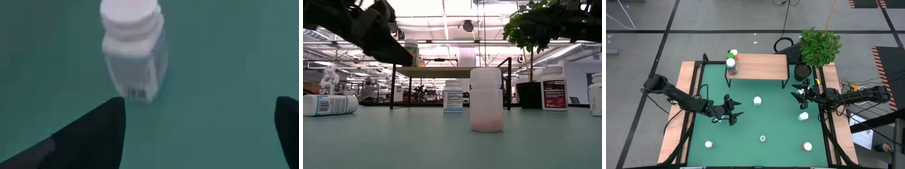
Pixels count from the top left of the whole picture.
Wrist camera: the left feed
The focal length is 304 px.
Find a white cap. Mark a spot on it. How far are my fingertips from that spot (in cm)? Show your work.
Where the fingertips would meet: pixel (201, 112), depth ≈ 11.0 cm
White cap: pixel (129, 7), depth ≈ 20.1 cm
Forward = object depth - fingertip depth = 20.1 - 11.0 = 9.1 cm
Right of the fingertips ≈ -3.9 cm
Down from the fingertips ≈ -5.4 cm
Straight-line distance = sqrt(forward^2 + right^2 + down^2) = sqrt(9.1^2 + (-3.9)^2 + (-5.4)^2) = 11.3 cm
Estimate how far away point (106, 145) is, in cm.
8.5
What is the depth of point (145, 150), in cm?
22.0
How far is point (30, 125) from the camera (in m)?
0.24
